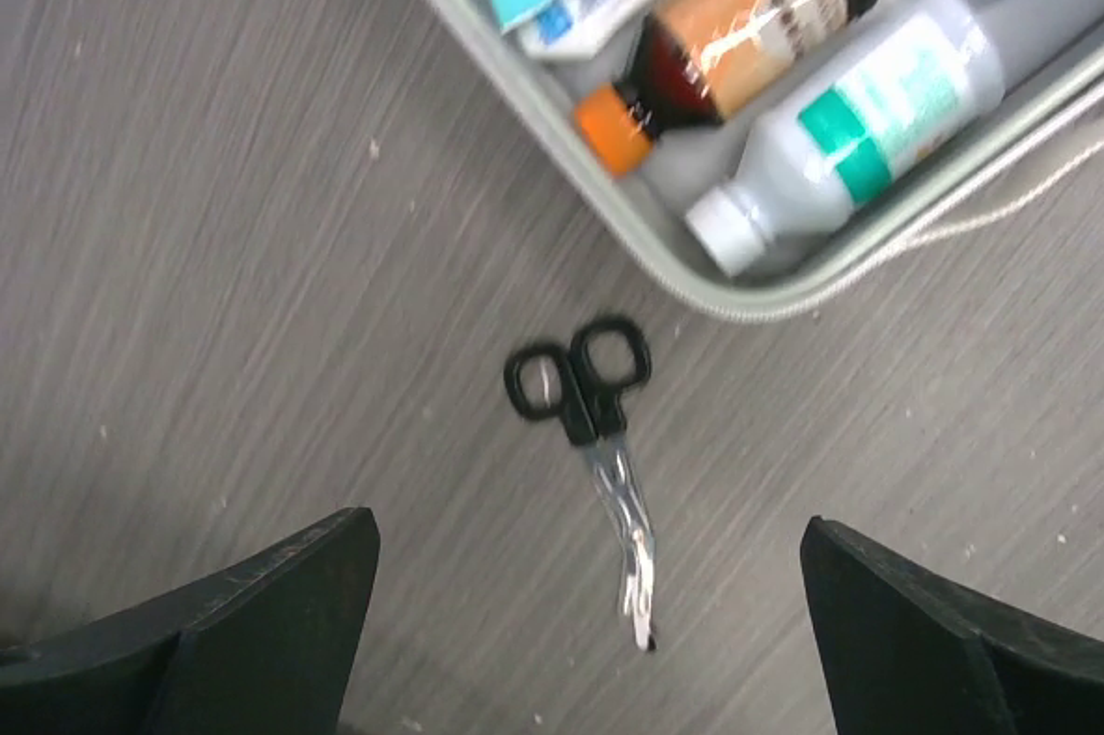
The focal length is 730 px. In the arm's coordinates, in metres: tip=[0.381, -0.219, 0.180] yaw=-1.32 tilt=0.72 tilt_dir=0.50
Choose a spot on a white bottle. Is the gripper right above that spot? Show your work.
White bottle: at (935, 66)
Going straight down, the gripper lands at: (672, 415)
Error right in the image ≈ 0.080 m
Error up in the image ≈ 0.114 m
Image right, in the arm's axes = (cos(yaw), sin(yaw)) = (cos(-1.32), sin(-1.32)) = (0.248, -0.969)
Image up, in the arm's axes = (-sin(yaw), cos(yaw)) = (0.969, 0.248)
Move = error right · image right + error up · image up = 0.080 · (0.248, -0.969) + 0.114 · (0.969, 0.248) = (0.130, -0.049) m
Target = tip + move = (0.381, -0.219) + (0.130, -0.049) = (0.511, -0.268) m
Length of the move = √(0.130² + (-0.049)²) = 0.139 m
Lined up (within 0.02 m)? 0.139 ≥ 0.02, so no
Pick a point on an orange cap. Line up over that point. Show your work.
Orange cap: at (610, 131)
Going straight down, the gripper lands at: (672, 415)
Error right in the image ≈ -0.018 m
Error up in the image ≈ 0.102 m
Image right, in the arm's axes = (cos(yaw), sin(yaw)) = (cos(-1.32), sin(-1.32)) = (0.248, -0.969)
Image up, in the arm's axes = (-sin(yaw), cos(yaw)) = (0.969, 0.248)
Move = error right · image right + error up · image up = -0.018 · (0.248, -0.969) + 0.102 · (0.969, 0.248) = (0.094, 0.043) m
Target = tip + move = (0.381, -0.219) + (0.094, 0.043) = (0.475, -0.176) m
Length of the move = √(0.094² + 0.043²) = 0.103 m
Lined up to begin with (within 0.02 m)? 0.103 ≥ 0.02, so no
